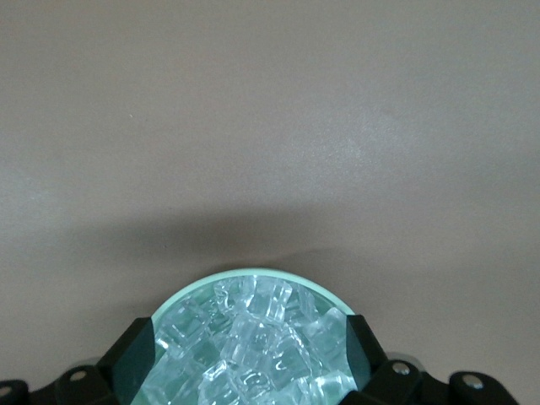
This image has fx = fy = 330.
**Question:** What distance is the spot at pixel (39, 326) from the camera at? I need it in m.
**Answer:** 0.224

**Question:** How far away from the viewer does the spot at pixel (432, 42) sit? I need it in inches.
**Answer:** 8.2

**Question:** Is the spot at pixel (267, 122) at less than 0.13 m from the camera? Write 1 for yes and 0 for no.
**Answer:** 0

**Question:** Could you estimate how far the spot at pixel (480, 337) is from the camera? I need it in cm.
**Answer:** 21.6

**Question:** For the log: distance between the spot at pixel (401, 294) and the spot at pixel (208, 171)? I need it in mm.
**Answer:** 151

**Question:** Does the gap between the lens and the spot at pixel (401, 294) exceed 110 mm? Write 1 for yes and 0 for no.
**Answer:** 1

